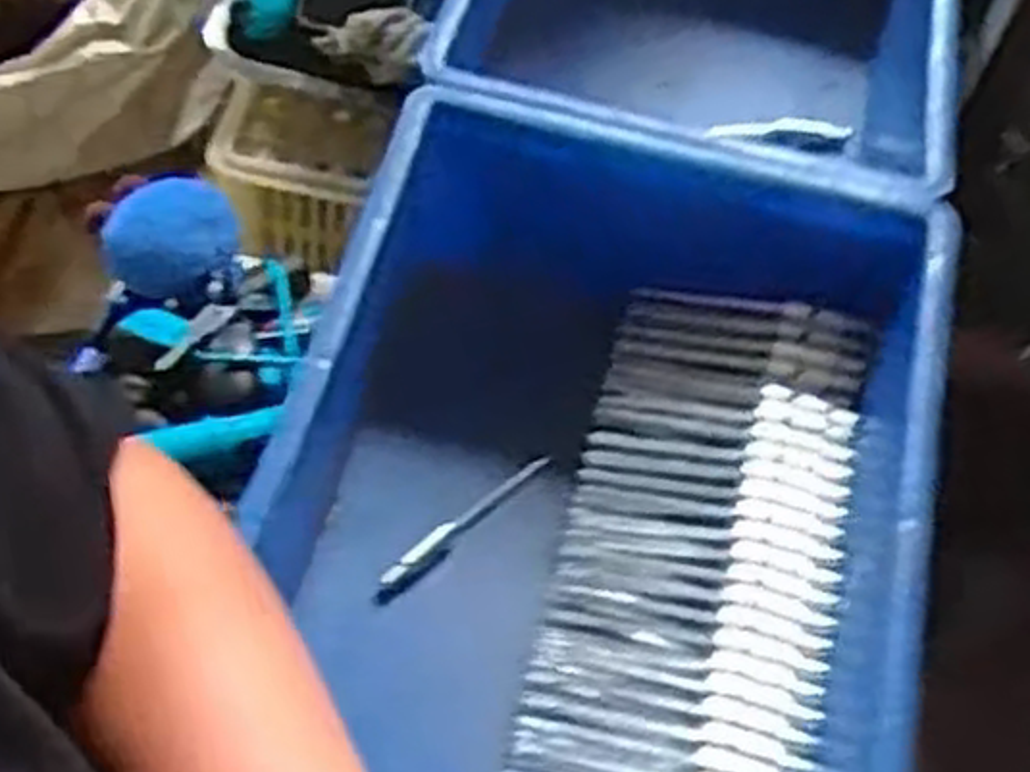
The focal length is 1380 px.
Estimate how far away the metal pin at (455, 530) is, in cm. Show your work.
Edge pixels: (376, 602), (544, 456)
Physical span: about 12.1 cm
Apparent span = sqrt((544 - 376)^2 + (602 - 456)^2) = 223 px
Distance from the camera = focal length * physical span / apparent span = 1380 * 12.1 / 223 = 74.9 cm
